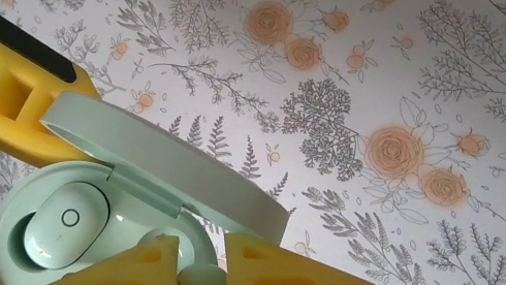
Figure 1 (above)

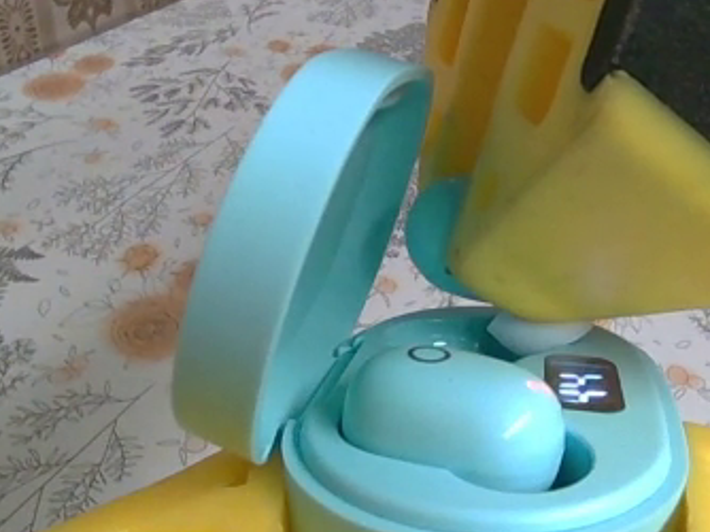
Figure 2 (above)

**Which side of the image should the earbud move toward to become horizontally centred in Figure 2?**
left

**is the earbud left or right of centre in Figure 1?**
left

